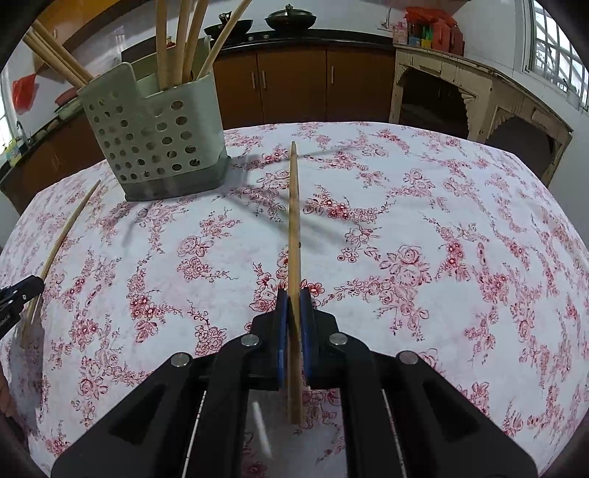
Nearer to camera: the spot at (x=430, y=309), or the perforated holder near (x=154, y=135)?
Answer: spot at (x=430, y=309)
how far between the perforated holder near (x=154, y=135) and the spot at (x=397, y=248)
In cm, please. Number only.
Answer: 21.6
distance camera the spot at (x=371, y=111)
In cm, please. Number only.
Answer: 120.1
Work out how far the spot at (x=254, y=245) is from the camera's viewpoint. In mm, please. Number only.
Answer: 160
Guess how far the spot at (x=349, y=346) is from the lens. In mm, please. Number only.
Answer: 75
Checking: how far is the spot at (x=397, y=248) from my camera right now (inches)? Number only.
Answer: 6.0
